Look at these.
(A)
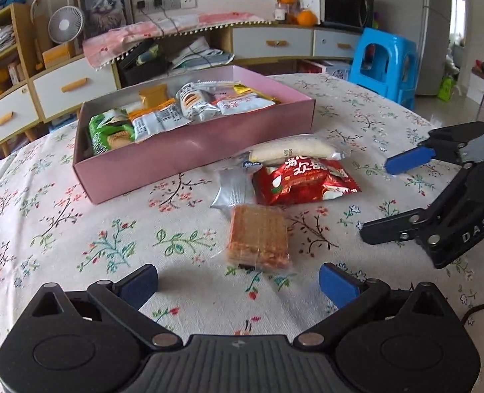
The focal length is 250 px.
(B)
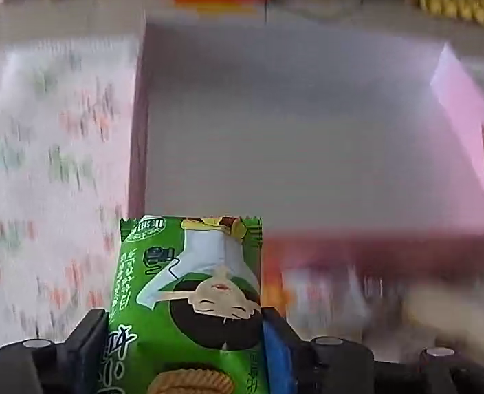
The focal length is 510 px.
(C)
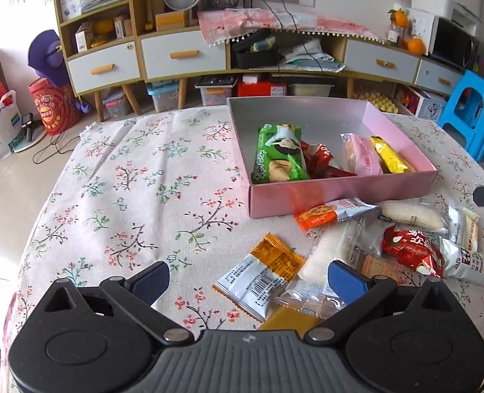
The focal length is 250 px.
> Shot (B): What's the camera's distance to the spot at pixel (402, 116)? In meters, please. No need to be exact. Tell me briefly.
That's 0.39 meters.
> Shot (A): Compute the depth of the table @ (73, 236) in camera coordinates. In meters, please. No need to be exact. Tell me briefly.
0.17 meters, roughly.
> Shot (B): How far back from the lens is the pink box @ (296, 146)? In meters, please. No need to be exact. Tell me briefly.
0.35 meters.
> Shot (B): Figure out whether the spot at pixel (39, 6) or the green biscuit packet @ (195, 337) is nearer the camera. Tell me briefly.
The green biscuit packet @ (195, 337) sits closer.
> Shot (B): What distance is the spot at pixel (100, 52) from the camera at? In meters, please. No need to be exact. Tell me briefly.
Estimated at 0.39 meters.
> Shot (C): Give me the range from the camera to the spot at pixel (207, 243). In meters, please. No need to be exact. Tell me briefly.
It's 0.23 meters away.
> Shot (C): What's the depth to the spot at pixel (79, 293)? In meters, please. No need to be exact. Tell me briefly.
0.07 meters.
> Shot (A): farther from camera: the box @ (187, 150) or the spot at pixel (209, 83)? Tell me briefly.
The more distant is the spot at pixel (209, 83).
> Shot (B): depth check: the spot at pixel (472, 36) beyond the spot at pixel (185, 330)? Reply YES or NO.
YES
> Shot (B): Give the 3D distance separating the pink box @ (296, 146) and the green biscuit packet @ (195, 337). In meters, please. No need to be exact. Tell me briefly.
Straight line: 0.24 meters.
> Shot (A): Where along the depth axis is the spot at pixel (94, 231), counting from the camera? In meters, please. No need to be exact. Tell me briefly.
Roughly 0.17 meters from the viewpoint.
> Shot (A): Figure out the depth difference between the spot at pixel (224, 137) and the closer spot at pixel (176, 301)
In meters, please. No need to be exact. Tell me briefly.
0.09 meters, approximately.
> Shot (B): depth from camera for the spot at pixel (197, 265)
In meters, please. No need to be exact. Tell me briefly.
0.14 meters, roughly.
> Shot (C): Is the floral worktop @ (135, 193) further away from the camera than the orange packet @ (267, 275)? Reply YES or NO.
YES
